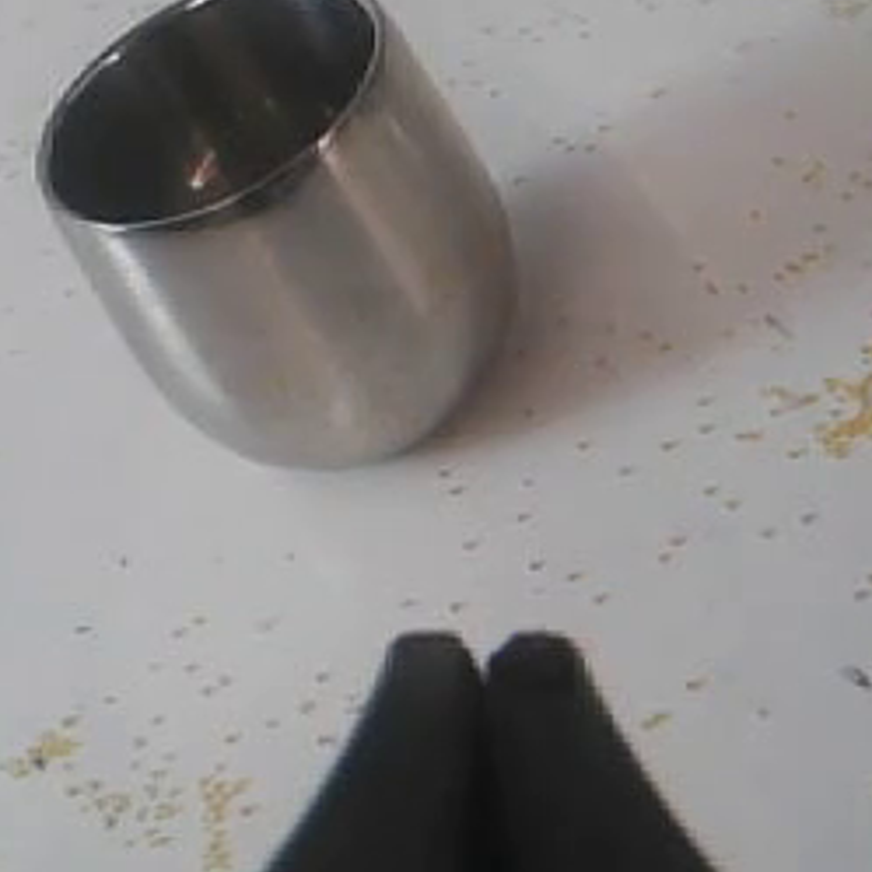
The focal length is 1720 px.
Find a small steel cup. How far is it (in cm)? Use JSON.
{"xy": [264, 183], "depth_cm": 27.6}
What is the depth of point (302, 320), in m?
0.291
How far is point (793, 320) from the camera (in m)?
0.317
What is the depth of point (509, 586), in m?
0.298
